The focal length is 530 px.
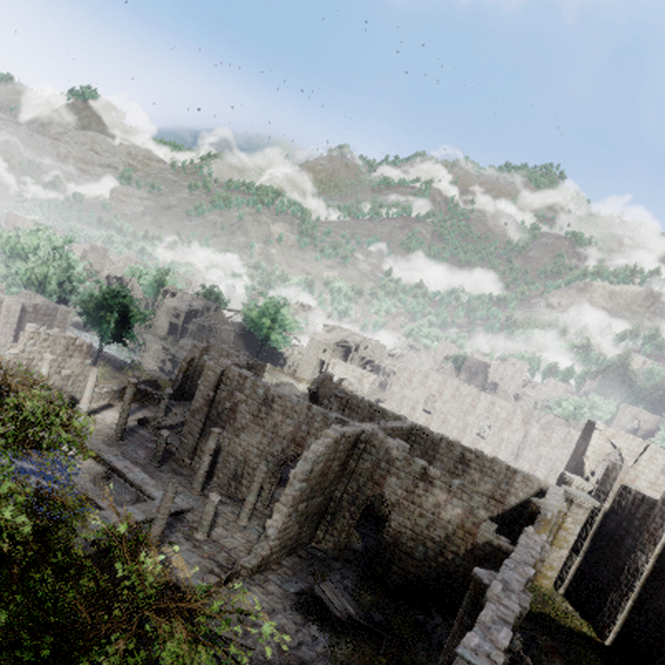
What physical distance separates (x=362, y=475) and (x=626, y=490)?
15921 millimetres

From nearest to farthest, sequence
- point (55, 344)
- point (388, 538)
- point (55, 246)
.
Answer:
point (388, 538) < point (55, 344) < point (55, 246)

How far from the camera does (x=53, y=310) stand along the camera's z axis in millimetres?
45407

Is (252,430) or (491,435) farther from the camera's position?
(491,435)

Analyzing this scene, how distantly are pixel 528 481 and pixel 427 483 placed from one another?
10161 millimetres

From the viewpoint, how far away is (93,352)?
60.6 meters

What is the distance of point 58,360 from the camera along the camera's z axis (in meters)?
33.2

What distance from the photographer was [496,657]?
33.3ft

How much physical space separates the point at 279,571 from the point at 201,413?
11791mm

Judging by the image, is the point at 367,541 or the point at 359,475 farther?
the point at 367,541

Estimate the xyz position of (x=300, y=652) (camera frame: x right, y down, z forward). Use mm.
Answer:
(-1148, 11941, 18207)

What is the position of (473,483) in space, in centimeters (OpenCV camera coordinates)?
(903, 992, 3401)

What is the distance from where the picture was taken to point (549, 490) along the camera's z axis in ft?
99.7

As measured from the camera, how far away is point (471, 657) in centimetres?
977

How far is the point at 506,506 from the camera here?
108 feet

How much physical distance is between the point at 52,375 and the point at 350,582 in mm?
22957

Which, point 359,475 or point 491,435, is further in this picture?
point 491,435

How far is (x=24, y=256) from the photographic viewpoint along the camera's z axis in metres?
63.3

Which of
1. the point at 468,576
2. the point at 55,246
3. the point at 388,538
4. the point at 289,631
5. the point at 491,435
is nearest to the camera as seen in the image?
the point at 289,631

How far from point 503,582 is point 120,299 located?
1828 inches

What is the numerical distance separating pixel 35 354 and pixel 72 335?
8.80 ft

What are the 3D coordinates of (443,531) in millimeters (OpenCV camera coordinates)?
(5366, 9765, 25129)

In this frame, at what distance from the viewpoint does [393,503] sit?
26347mm
